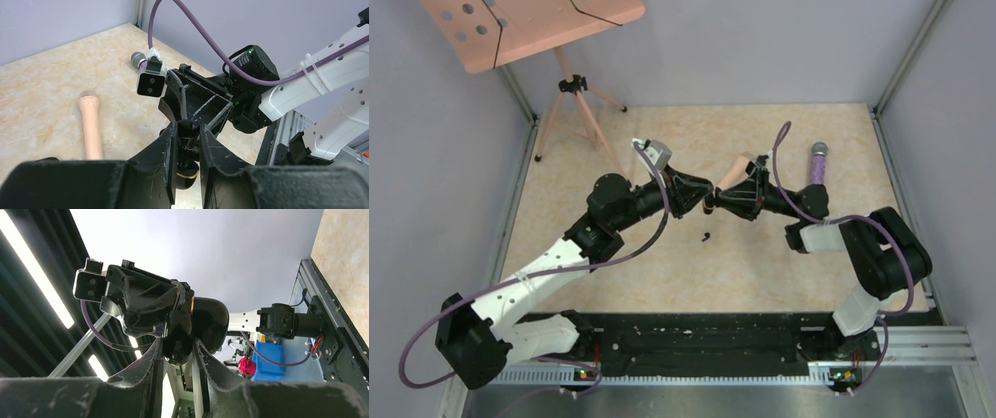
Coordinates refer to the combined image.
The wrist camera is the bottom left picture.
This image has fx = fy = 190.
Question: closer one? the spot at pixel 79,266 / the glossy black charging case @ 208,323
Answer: glossy black charging case @ 208,323

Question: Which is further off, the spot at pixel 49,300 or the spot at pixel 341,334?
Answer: spot at pixel 49,300

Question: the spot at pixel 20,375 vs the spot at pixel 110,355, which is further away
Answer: spot at pixel 110,355

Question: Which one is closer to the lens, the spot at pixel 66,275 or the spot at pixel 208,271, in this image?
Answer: spot at pixel 208,271

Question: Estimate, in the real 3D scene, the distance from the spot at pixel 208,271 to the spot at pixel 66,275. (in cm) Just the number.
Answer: 196

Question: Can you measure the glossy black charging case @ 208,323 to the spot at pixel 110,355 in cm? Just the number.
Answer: 314

